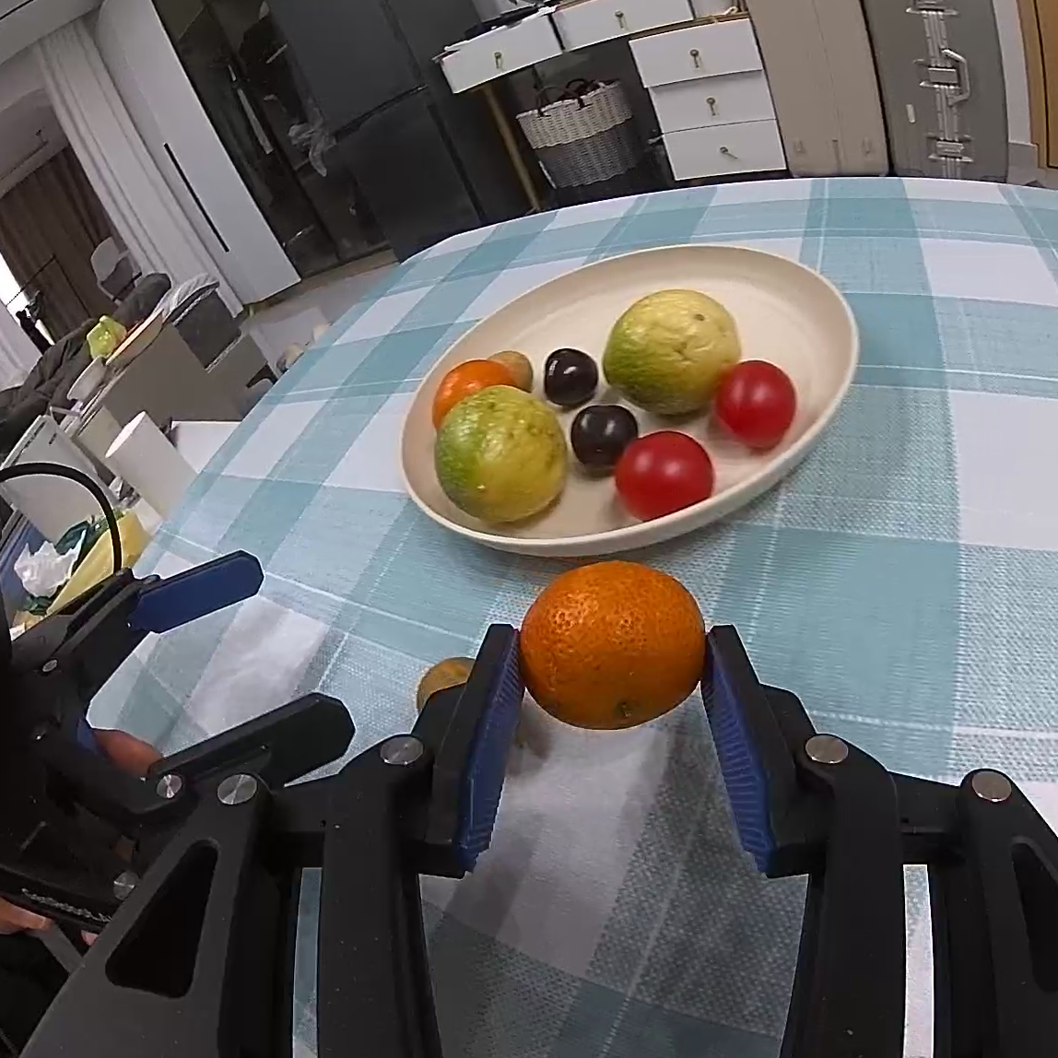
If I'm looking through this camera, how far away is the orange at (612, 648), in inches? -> Roughly 4.2 in.
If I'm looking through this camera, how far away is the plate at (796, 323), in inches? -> Roughly 9.2 in.
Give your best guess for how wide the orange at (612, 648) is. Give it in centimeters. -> The orange at (612, 648): about 3.8 cm.
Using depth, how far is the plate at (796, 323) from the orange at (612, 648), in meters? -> I'd say 0.187 m.
